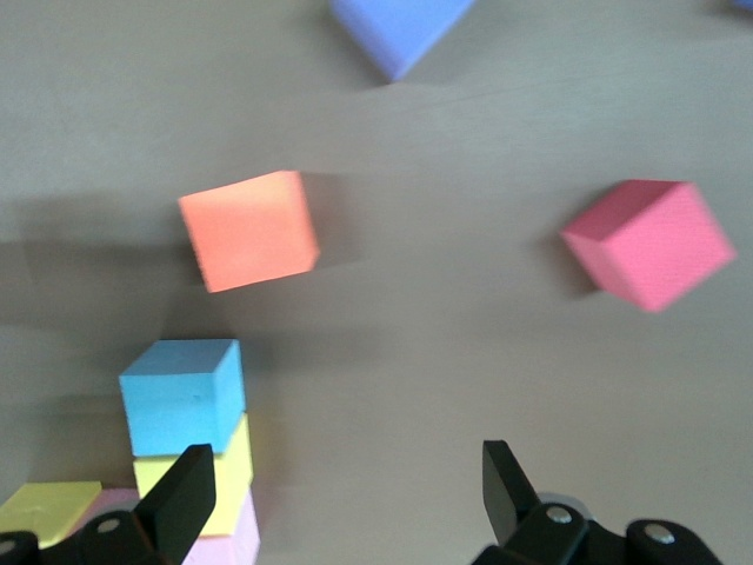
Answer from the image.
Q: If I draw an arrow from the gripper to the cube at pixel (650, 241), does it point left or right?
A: right
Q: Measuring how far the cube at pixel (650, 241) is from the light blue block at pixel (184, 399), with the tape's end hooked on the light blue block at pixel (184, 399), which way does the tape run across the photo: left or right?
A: right
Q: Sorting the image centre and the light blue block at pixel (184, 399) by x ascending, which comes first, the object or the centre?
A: the object
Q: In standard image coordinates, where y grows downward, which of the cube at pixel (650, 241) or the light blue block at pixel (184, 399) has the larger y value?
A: the light blue block
